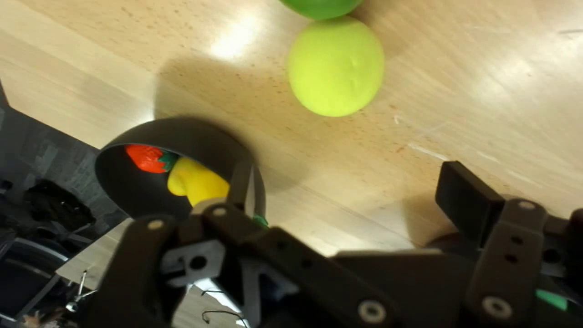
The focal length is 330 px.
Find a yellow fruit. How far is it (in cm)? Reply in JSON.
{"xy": [336, 68], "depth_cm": 19.4}
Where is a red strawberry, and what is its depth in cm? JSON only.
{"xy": [148, 159], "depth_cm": 31.8}
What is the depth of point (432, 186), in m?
0.285
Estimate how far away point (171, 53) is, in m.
0.271
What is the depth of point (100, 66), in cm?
30.3
